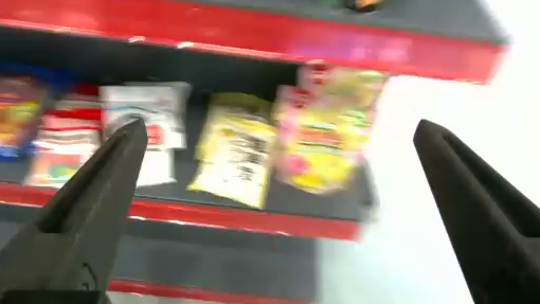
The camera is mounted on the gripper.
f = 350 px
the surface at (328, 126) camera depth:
60.2 centimeters
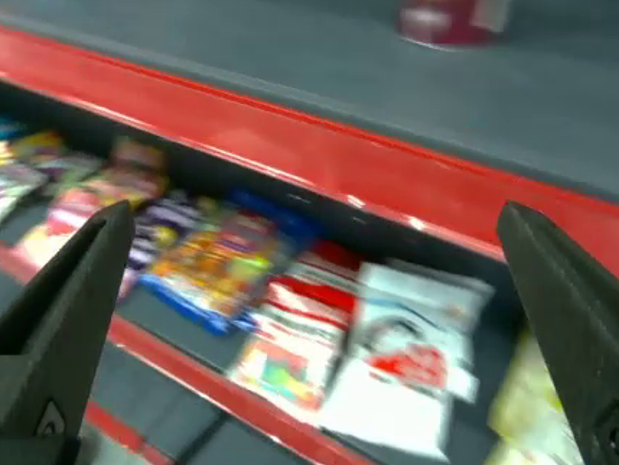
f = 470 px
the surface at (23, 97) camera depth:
102.6 centimeters
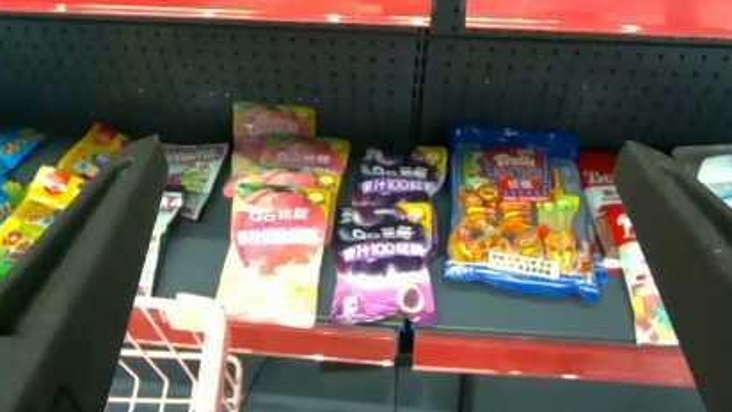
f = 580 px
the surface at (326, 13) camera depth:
31.7 centimeters
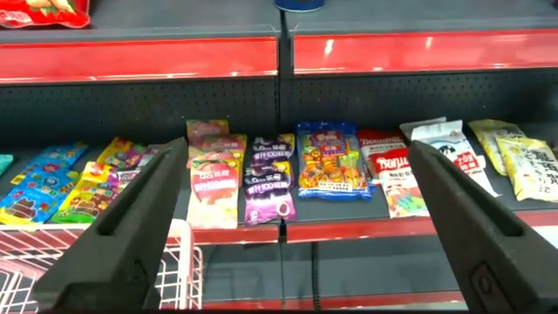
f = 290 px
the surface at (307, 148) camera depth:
70.8 centimeters
